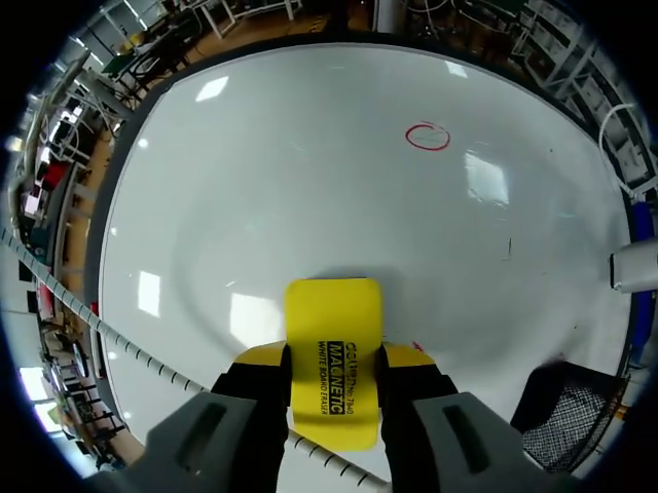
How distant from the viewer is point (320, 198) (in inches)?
5.56

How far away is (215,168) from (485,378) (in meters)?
0.273

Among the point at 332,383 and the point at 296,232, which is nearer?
the point at 332,383

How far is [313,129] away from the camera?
15.1cm

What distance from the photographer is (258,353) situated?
0.084 metres

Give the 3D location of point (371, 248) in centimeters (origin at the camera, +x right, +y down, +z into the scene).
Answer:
(2.3, -0.2, 13.3)

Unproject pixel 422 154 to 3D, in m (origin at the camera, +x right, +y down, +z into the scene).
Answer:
(0.065, -0.072, 0.139)

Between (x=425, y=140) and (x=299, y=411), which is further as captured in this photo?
(x=425, y=140)

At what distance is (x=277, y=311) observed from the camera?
5.22 inches

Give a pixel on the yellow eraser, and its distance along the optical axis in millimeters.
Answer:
(333, 323), 97 millimeters

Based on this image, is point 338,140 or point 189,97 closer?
point 338,140

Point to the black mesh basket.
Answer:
[565,410]

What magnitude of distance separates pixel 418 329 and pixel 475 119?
7.39 inches

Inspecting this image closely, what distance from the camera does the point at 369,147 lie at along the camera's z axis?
5.67 inches

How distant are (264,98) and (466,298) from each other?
0.242 metres

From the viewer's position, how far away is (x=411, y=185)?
0.137m

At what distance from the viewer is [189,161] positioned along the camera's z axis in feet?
0.531

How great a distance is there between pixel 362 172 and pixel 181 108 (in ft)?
0.857

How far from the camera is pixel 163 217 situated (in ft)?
0.510
